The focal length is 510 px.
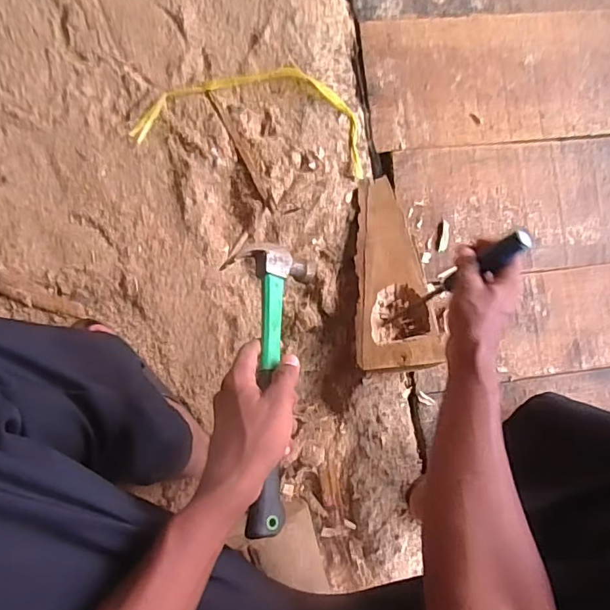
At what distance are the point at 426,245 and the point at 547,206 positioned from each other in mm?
191

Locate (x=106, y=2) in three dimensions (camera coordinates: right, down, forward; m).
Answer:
(-0.271, -0.403, 0.762)

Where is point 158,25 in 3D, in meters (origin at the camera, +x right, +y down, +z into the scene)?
(-0.200, -0.375, 0.761)

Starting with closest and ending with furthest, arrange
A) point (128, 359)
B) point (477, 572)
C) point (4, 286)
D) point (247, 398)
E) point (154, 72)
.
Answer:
point (477, 572), point (247, 398), point (128, 359), point (4, 286), point (154, 72)

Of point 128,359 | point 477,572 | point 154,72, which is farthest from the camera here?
point 154,72

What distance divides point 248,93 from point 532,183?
422 mm

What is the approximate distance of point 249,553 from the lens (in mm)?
496

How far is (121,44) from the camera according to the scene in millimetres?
758

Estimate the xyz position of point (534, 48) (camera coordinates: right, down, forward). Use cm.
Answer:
(33.5, -36.5, 79.0)

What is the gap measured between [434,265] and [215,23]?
45.2 cm

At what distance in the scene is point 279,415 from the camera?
0.390 meters

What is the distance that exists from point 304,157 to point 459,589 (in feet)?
1.909

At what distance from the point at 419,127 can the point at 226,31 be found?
29.8 centimetres

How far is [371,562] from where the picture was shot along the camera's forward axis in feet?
2.147

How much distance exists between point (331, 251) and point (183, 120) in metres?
0.269

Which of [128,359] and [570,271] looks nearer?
[128,359]

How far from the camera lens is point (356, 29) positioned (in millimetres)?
769

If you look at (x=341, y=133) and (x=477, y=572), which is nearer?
(x=477, y=572)

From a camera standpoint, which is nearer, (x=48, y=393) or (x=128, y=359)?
(x=48, y=393)

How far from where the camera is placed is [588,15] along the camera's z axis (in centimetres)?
80.4

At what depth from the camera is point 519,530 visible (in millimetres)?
347

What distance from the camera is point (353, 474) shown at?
0.677m

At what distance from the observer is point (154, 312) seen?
27.88 inches
